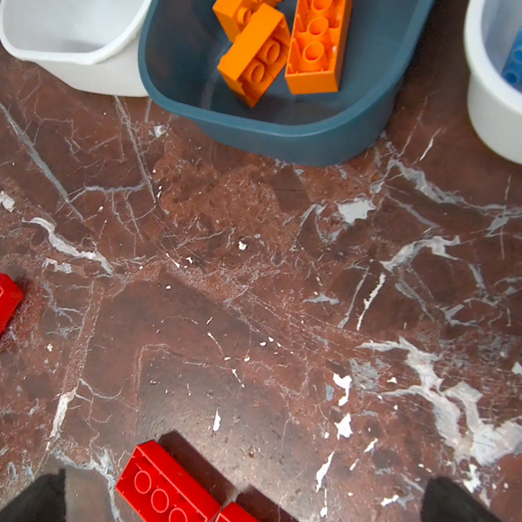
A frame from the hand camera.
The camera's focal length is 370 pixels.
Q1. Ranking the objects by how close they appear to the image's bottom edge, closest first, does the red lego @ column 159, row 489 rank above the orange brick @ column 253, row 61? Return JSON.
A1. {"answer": "yes"}

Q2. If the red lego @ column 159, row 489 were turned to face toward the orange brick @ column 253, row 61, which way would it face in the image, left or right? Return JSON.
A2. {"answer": "right"}

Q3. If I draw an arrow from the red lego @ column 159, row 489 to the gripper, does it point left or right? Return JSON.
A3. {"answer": "right"}

